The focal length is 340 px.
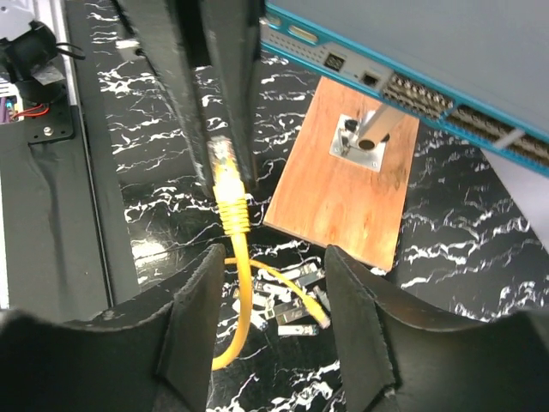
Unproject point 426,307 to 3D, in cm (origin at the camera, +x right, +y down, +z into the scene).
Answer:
(3.7, 2.4, 8.2)

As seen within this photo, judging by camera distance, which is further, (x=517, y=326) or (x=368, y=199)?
(x=368, y=199)

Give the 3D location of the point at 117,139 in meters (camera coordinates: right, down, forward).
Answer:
(-0.274, -0.120, 0.573)

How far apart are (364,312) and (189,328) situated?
0.046 metres

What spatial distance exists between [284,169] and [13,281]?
431 mm

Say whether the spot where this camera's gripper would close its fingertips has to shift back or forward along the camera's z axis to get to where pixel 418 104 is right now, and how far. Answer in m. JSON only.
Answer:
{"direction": "forward", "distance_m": 0.149}

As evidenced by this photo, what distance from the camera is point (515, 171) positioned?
648mm

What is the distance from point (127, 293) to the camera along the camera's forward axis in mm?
475

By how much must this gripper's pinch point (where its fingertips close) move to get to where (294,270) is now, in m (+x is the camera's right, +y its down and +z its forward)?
(0.028, 0.076, 0.375)

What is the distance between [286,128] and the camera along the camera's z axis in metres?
0.639

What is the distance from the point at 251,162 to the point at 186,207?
0.418 meters

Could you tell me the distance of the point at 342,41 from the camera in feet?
0.894

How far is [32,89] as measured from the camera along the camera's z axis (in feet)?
1.737

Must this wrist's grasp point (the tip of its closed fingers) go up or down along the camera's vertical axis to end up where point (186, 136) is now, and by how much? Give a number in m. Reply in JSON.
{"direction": "up", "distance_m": 0.050}

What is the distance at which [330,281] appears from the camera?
13.4 cm

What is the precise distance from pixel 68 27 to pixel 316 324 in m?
0.730

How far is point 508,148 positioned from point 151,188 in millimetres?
484

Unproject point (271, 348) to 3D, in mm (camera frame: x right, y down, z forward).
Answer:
(-9, 198, 475)

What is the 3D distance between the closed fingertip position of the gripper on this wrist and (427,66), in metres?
0.237

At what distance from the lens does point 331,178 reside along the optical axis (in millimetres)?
595

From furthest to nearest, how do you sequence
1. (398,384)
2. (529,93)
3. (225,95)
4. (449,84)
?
(529,93) > (449,84) > (225,95) > (398,384)

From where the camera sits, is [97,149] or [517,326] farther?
[97,149]

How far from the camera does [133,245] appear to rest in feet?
1.654

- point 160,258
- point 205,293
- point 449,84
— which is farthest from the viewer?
point 160,258

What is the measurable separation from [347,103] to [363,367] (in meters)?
0.650

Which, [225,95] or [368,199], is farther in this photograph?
[368,199]

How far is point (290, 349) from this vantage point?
479 millimetres
